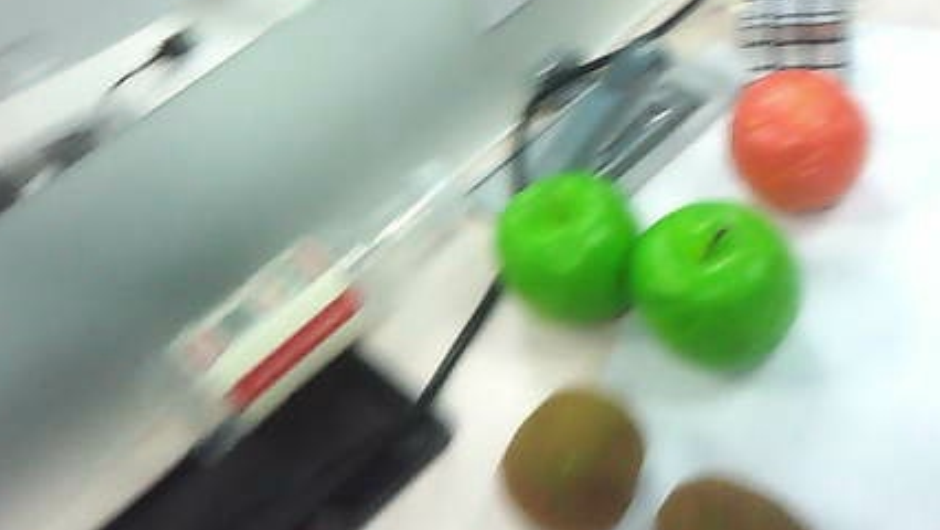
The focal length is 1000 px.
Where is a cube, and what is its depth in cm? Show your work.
Location: (788, 12)
Endpoints: (730, 19), (851, 12)
Size in pixels = sqrt((851 - 730)^2 + (19 - 12)^2) = 121 px
Actual size ≈ 7.0 cm
Distance from the camera = focal length * actual size / size in pixels = 1000 * 7.0 / 121 = 57.9 cm
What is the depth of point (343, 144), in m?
0.577
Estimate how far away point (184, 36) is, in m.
0.740
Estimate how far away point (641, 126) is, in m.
0.616
